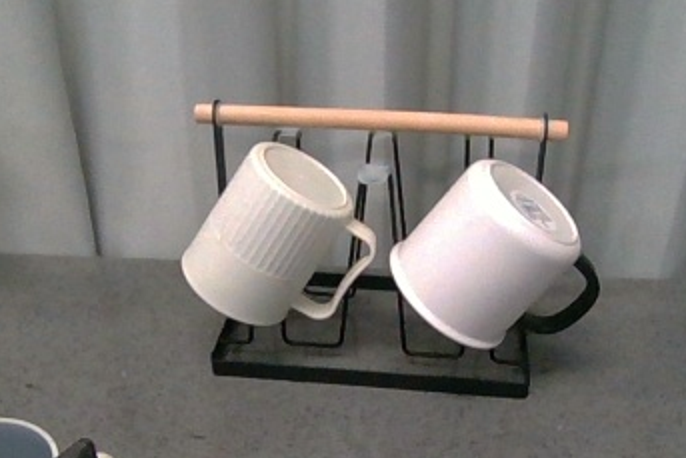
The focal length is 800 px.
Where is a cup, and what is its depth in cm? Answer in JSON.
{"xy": [281, 213], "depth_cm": 48.3}
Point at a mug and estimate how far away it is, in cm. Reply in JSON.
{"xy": [499, 241], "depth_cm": 46.4}
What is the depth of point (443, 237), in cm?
48.6
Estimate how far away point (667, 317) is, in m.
0.65
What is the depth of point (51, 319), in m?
0.63
